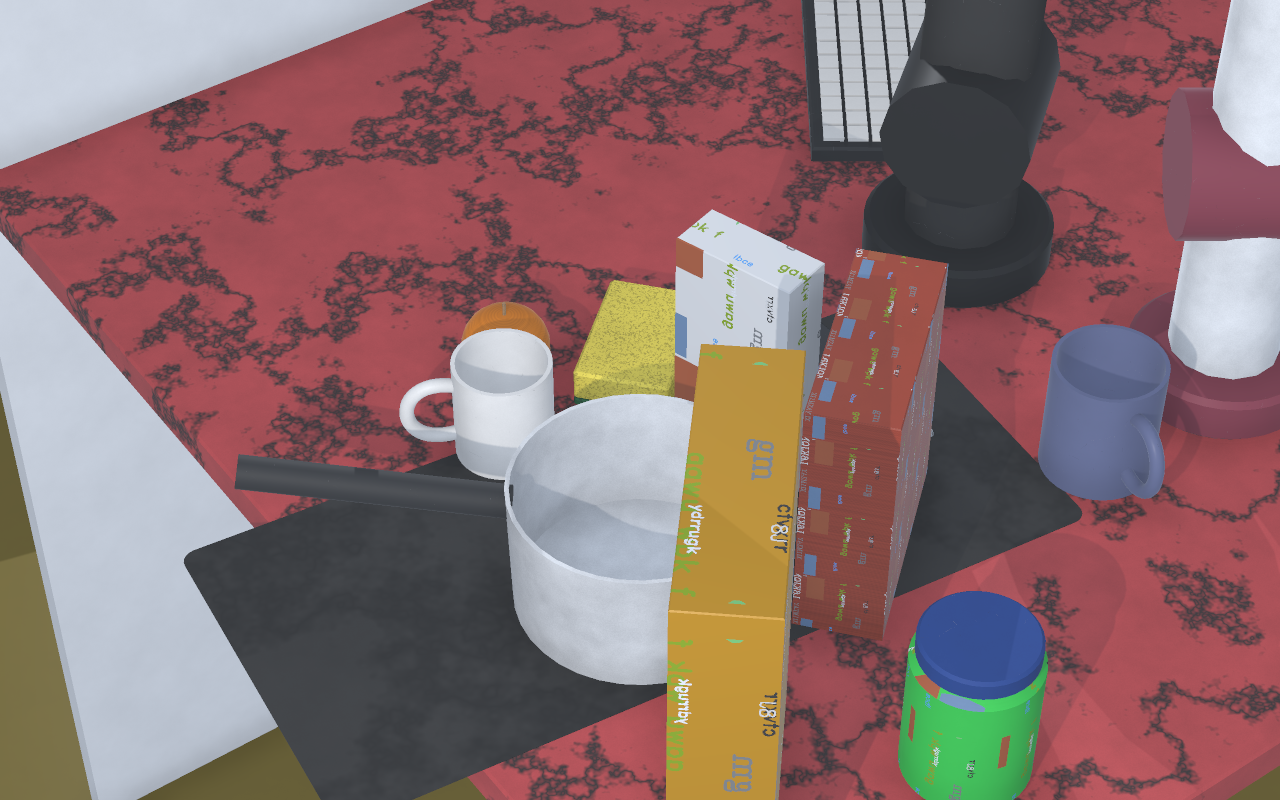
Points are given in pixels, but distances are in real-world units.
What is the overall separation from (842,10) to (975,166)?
14.74 inches

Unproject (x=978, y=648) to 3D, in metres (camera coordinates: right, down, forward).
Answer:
(0.196, 0.144, 1.512)

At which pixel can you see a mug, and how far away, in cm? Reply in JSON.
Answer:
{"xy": [489, 398], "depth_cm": 173.2}

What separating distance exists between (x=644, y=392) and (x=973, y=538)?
0.819ft

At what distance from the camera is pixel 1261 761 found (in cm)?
161.3

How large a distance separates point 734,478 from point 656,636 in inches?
10.64

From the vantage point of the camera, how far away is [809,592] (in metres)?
1.66

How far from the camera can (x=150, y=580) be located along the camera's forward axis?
2.40 meters

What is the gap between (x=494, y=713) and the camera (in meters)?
1.63

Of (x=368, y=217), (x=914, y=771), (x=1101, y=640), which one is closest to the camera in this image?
(x=914, y=771)

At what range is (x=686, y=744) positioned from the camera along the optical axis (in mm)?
1368

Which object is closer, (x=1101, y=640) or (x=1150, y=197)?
(x=1101, y=640)

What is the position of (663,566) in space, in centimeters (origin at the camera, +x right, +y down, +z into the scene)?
(1.5, 10.9, 171.6)

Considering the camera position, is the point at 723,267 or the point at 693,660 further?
the point at 723,267

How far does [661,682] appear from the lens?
164.7 centimetres

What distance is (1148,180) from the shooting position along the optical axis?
2026mm

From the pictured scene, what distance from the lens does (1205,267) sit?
175.5 centimetres

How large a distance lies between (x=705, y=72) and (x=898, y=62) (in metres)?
0.16
